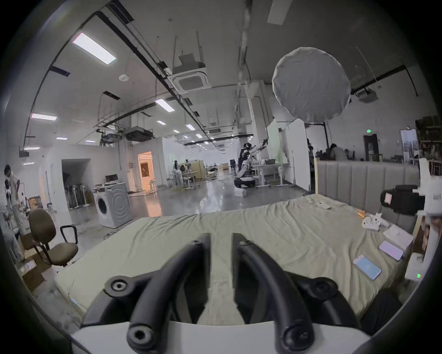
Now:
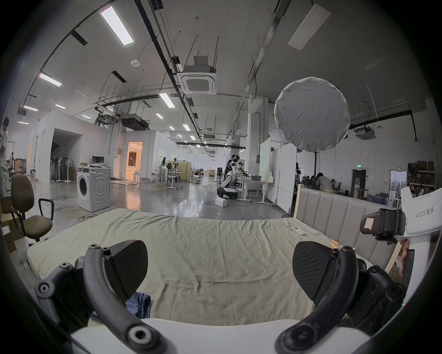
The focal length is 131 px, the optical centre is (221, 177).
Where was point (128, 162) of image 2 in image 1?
[141, 174]
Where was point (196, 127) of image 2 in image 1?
[200, 125]
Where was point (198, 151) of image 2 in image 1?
[207, 148]
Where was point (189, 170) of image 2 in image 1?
[203, 168]
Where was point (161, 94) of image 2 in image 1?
[157, 101]
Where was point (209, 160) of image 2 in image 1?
[220, 154]
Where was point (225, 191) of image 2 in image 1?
[243, 181]
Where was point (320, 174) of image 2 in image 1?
[333, 145]
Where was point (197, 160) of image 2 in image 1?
[208, 157]
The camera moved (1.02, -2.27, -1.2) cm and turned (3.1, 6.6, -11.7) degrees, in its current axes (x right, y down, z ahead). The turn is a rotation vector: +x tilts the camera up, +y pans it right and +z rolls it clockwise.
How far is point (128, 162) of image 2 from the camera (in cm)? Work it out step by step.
In image 1: (141, 174)
Lens distortion: too large to triangulate
Depth by eye ≈ 632.7 cm
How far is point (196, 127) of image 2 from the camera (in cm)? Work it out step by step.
In image 1: (200, 125)
Lens distortion: small
Without the rotation = (200, 125) rotated by (-3.1, -6.6, 11.7) degrees = (195, 127)
Shift in x = 195 − 196 = -1 px, too small to triangulate
Depth by eye ≈ 770.9 cm
